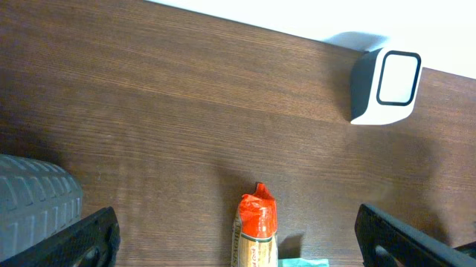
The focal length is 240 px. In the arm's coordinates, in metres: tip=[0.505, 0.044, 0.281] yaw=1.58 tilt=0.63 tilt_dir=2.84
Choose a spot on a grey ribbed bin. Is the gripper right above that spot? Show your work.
Grey ribbed bin: pixel (40, 190)
Spot straight below the gripper: (196, 180)
Error right in the image ≈ -0.156 m
Error up in the image ≈ -0.004 m
Image right, in the arm's axes = (cos(yaw), sin(yaw)) = (cos(1.58), sin(1.58)) = (-0.009, 1.000)
Image up, in the arm's axes = (-sin(yaw), cos(yaw)) = (-1.000, -0.009)
Move = error right * image right + error up * image up = -0.156 * (-0.009, 1.000) + (-0.004) * (-1.000, -0.009) = (0.005, -0.156) m
Goal = tip + move = (0.505, 0.044) + (0.005, -0.156) = (0.510, -0.112) m
Distance to move = sqrt(0.005^2 + (-0.156)^2) = 0.156 m
Lined up (within 0.02 m)? 0.156 >= 0.02, so no
